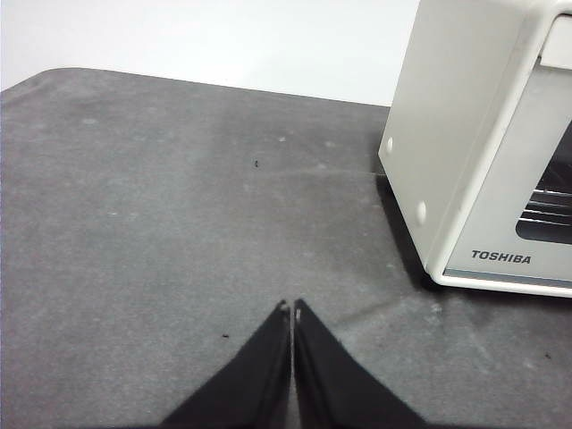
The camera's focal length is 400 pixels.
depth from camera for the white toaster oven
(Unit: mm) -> Approximately 236 mm.
